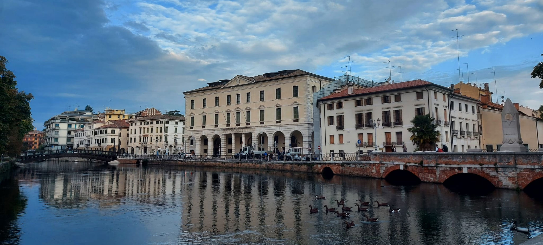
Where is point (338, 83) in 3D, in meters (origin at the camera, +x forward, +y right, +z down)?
(50.72, 9.82, -5.78)

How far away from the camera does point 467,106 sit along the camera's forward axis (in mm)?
43250

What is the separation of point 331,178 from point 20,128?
1839 inches

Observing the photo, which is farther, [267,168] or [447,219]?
[267,168]

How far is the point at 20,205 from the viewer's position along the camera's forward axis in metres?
19.8

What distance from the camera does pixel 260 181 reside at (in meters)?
33.1

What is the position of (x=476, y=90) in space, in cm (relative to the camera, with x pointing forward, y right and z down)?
(4859, 2902, -459)

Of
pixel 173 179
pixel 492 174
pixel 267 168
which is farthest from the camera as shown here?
pixel 267 168

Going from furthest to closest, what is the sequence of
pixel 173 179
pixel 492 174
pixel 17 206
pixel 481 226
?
1. pixel 173 179
2. pixel 492 174
3. pixel 17 206
4. pixel 481 226

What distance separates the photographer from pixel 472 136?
4322 cm

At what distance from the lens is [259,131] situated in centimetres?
5725

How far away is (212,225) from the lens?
1447cm

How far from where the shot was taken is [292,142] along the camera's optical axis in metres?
55.7

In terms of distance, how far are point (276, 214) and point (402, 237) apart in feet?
20.7

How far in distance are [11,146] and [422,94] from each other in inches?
2166

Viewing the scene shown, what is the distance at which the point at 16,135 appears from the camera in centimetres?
4638

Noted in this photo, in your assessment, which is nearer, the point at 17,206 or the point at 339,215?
the point at 339,215

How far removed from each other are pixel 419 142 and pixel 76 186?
3108 cm

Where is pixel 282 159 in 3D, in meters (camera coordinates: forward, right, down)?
(46.09, 1.52, 4.93)

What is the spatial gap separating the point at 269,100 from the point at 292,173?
737 inches

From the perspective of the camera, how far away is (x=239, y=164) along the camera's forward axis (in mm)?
49594

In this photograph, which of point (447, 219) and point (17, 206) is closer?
point (447, 219)

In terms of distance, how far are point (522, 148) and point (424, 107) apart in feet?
46.0
